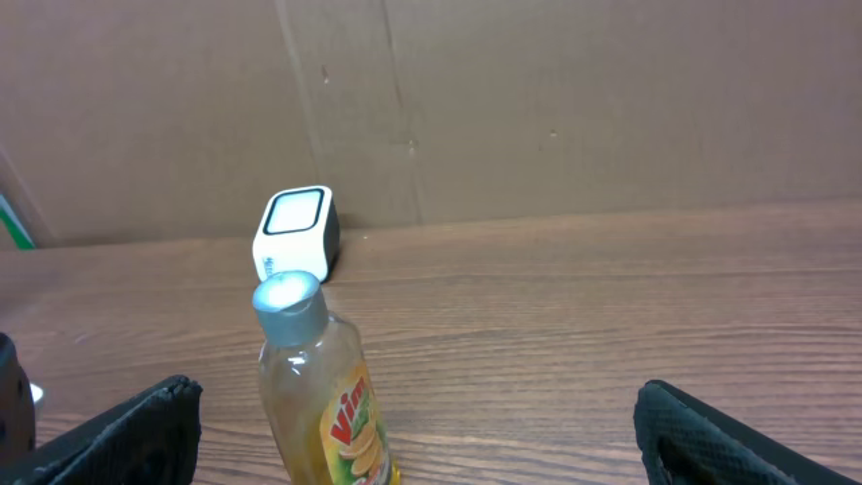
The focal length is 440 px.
Sideways adjustment for the yellow dish-soap bottle? (Unit: mm) No need to be exact. Answer in JSON. Use signs: + is right. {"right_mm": -53}
How far must I push the gripper forward so the fingertips line up with the yellow dish-soap bottle? (Unit: mm) No need to be exact. Answer in JSON. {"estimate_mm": 89}
